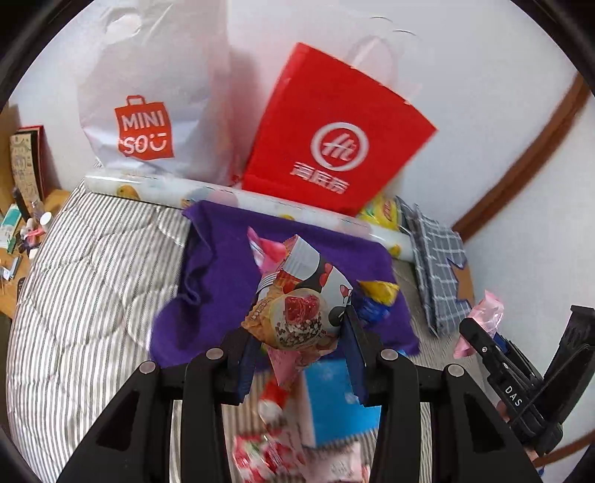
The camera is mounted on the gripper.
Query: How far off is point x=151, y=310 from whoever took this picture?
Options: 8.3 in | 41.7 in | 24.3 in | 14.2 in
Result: 8.3 in
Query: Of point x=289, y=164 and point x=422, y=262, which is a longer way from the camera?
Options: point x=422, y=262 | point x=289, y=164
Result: point x=422, y=262
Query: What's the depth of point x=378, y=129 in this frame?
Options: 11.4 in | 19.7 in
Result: 11.4 in
